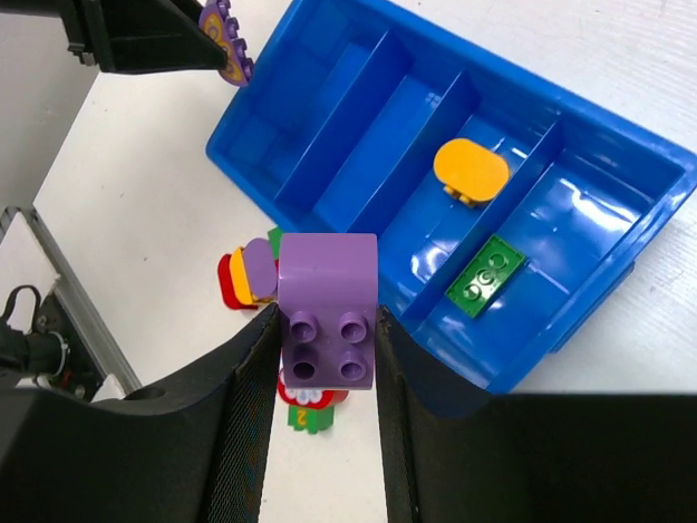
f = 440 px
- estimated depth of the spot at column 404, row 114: 41.7 centimeters
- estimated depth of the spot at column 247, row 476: 9.5 centimeters
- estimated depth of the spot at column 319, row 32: 42.4 centimeters
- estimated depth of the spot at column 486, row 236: 35.2 centimeters
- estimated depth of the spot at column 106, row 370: 59.4 centimeters
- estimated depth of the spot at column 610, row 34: 34.2 centimeters
